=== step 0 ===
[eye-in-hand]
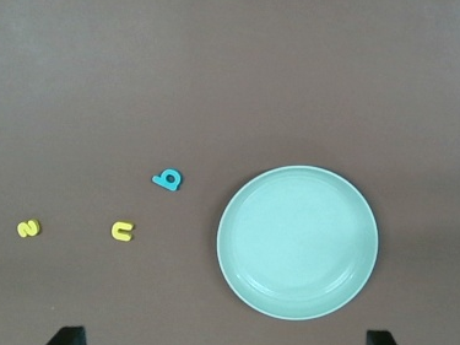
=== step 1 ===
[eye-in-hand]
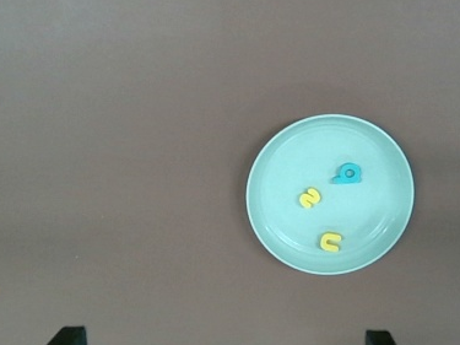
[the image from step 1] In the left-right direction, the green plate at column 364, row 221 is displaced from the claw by 143 mm right.
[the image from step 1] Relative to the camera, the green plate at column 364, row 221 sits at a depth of 589 mm.
